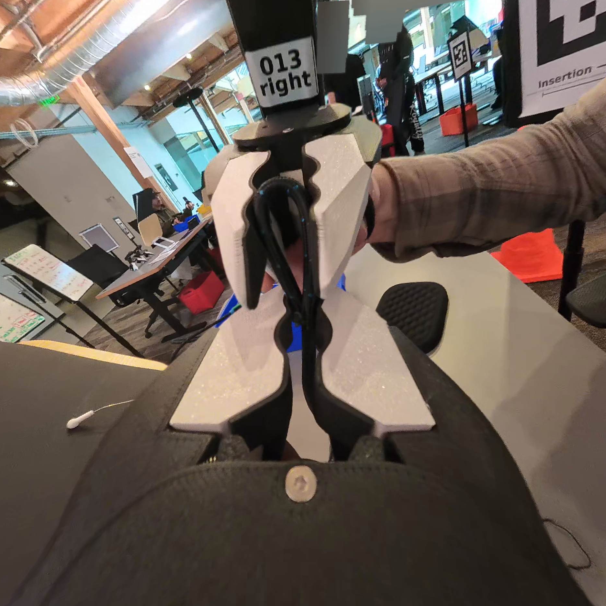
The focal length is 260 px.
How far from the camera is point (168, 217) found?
144.12 inches

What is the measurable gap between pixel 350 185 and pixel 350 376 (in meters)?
0.069

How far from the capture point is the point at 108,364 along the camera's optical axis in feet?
1.243

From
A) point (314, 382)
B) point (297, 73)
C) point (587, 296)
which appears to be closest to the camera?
point (314, 382)

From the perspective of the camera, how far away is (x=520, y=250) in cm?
128.1

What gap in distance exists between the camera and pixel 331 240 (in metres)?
0.084

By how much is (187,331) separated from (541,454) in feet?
9.131

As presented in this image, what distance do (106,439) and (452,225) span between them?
0.981ft

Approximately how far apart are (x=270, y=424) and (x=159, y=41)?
4.927 metres

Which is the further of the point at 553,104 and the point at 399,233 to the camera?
the point at 553,104

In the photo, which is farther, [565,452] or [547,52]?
[547,52]

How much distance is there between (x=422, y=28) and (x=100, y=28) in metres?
4.891

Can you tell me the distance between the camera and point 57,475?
0.263 meters

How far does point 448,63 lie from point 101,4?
466.6cm

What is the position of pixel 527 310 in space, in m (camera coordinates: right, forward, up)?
(0.349, 0.406, -0.012)

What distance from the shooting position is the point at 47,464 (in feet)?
0.880

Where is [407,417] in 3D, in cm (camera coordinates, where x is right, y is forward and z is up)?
(2.6, 6.4, -2.8)

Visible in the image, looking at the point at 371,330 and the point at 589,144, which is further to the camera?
the point at 589,144

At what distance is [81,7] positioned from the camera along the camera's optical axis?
116.46 inches

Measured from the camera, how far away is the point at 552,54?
17.74 inches

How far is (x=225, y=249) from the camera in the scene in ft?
0.306

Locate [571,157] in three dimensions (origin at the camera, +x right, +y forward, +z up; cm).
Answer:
(26.8, 26.1, 14.5)

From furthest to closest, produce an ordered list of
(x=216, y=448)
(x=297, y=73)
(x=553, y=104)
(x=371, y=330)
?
(x=553, y=104), (x=297, y=73), (x=371, y=330), (x=216, y=448)
